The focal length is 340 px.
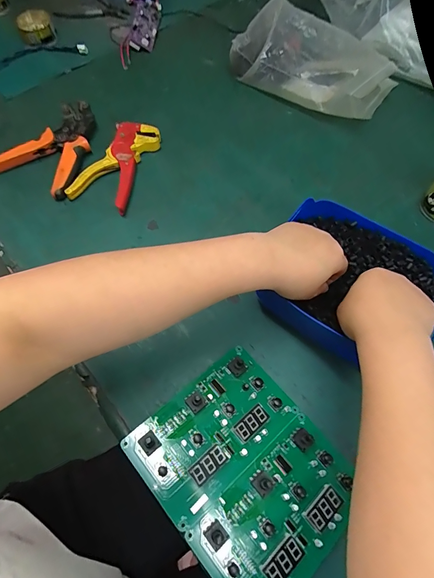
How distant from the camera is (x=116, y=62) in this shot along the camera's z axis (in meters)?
0.654

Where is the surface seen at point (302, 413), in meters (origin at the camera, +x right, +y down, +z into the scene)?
(0.094, 0.138, 0.364)

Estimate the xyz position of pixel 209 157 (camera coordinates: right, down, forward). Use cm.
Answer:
(-1.3, -21.3, 54.8)

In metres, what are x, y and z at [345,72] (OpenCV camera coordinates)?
(0.203, -0.340, 0.534)

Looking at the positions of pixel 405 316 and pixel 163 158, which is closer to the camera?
pixel 405 316

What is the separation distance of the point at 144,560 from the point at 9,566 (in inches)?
10.76

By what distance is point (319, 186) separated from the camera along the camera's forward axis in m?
0.527

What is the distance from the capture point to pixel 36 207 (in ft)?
1.593

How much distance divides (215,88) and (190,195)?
238 millimetres

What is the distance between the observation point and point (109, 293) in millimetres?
247

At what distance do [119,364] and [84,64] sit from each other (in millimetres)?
589

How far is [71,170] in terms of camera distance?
1.644ft

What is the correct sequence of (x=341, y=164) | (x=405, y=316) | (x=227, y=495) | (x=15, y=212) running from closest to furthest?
(x=405, y=316)
(x=227, y=495)
(x=15, y=212)
(x=341, y=164)

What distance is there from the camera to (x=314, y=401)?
0.385 meters

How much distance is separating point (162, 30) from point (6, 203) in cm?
49.1

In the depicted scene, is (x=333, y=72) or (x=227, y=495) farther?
(x=333, y=72)

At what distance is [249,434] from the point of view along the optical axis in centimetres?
33.6

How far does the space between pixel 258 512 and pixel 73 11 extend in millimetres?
925

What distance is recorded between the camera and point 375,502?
0.190m

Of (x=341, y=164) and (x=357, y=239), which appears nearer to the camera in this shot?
(x=357, y=239)

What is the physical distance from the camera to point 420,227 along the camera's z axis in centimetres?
49.1

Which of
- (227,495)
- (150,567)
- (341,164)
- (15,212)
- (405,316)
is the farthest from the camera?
(341,164)

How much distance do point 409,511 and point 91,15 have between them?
0.933m
